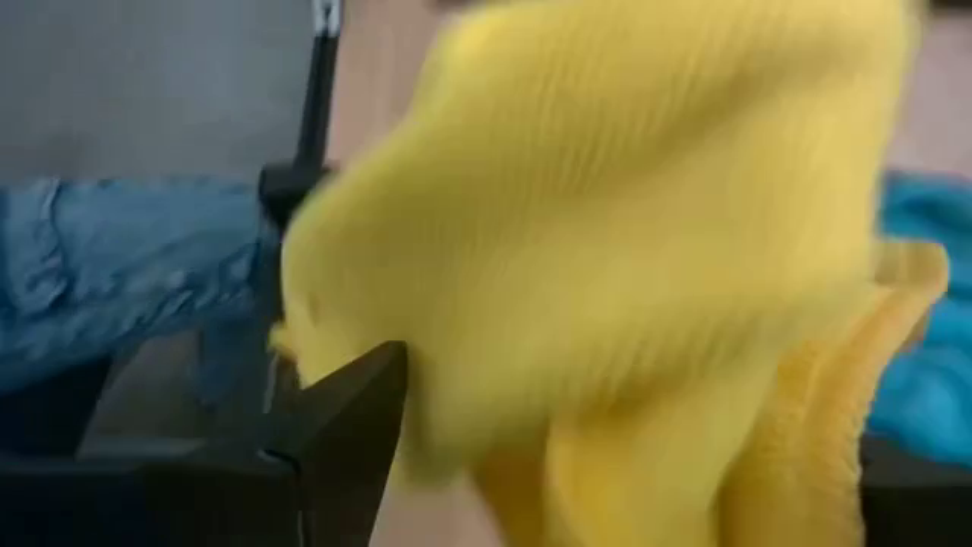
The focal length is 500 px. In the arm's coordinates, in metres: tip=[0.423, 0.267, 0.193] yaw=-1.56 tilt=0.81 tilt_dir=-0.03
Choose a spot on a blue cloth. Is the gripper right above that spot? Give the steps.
Blue cloth: at (922, 404)
Spot straight below the gripper: (537, 360)
Error right in the picture ≈ 0.211 m
Error up in the picture ≈ 0.019 m, after correcting for the viewing angle (in raw pixels, the point is below the landing spot)
Picture right, in the arm's axes = (cos(yaw), sin(yaw)) = (cos(-1.56), sin(-1.56)) = (0.011, -1.000)
Picture up, in the arm's axes = (-sin(yaw), cos(yaw)) = (1.000, 0.011)
Move = error right × picture right + error up × picture up = 0.211 × (0.011, -1.000) + 0.019 × (1.000, 0.011) = (0.021, -0.211) m
Target = tip + move = (0.423, 0.267) + (0.021, -0.211) = (0.444, 0.056) m
Distance to move = √(0.021² + (-0.211)²) = 0.212 m
Lined up (within 0.02 m)? 0.212 ≥ 0.02, so no
